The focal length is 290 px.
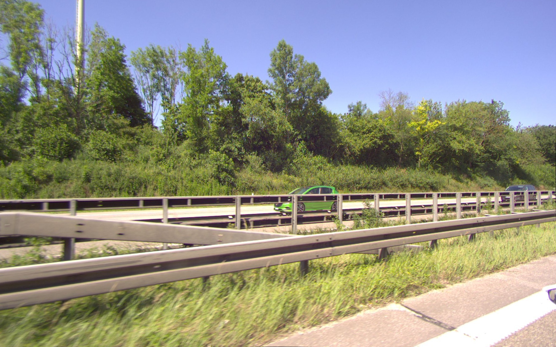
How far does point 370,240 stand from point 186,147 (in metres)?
28.3

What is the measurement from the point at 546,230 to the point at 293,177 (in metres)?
26.2

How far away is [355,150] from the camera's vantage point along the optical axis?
131ft

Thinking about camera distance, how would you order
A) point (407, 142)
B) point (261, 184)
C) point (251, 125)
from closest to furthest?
point (261, 184), point (251, 125), point (407, 142)

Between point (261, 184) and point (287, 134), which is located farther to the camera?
point (287, 134)

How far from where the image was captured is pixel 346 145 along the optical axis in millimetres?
41168

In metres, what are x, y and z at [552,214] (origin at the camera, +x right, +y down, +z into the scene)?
(7.57, 1.03, 7.92)

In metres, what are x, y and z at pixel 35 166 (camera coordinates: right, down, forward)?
(-17.56, -0.64, 20.50)

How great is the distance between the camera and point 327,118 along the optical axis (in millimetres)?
40336

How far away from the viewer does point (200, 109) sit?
94.4 ft

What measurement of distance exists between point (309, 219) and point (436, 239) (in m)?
2.63

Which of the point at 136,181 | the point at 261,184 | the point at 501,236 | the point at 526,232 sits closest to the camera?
the point at 501,236

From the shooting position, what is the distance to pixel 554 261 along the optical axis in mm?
5123

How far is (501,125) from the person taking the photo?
62.9m

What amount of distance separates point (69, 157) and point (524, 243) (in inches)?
1084

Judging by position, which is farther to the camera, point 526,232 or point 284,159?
point 284,159

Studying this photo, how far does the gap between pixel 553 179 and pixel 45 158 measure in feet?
323

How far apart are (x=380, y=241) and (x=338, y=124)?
3692 centimetres

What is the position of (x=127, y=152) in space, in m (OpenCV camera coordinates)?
(-14.15, -2.08, 26.41)

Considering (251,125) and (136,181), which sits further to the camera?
(251,125)

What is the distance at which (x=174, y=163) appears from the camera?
2758cm

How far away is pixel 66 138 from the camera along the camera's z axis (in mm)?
24229

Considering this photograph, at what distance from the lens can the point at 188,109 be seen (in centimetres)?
2805
